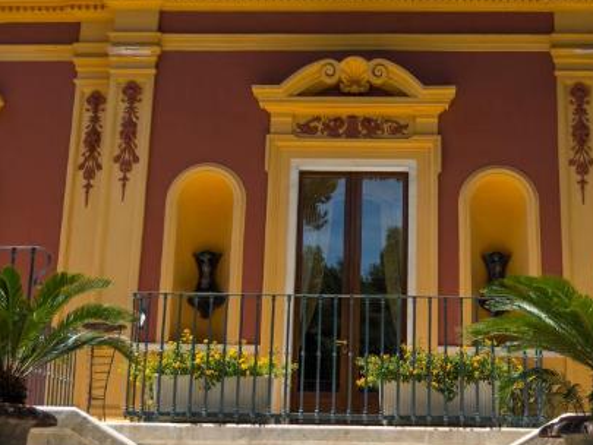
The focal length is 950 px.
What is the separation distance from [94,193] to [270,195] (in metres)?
2.18

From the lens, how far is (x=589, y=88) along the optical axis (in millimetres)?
11546

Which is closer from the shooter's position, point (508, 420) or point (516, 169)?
point (508, 420)

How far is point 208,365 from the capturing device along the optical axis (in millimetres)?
8399

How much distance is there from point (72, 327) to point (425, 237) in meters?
5.62

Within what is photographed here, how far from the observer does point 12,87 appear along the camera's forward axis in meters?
12.6

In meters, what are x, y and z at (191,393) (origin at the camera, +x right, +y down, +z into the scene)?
(-0.90, 1.47, 8.33)

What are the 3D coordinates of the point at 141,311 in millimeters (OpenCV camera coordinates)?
(-1686, 969, 10620)

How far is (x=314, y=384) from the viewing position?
11.3m

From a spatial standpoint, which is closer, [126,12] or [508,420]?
[508,420]

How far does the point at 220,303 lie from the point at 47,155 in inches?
114

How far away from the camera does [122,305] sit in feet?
36.9

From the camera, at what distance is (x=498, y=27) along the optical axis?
39.3ft

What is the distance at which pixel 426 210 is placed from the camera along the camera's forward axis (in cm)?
1143

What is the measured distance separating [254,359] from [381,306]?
3010 millimetres

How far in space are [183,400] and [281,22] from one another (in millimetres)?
5780

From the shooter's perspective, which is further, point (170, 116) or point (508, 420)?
point (170, 116)

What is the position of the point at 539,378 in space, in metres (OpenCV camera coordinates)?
(1.64, 1.05, 6.33)

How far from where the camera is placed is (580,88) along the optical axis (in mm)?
11563

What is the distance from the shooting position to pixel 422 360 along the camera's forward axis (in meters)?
8.16

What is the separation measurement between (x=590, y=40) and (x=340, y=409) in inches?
215
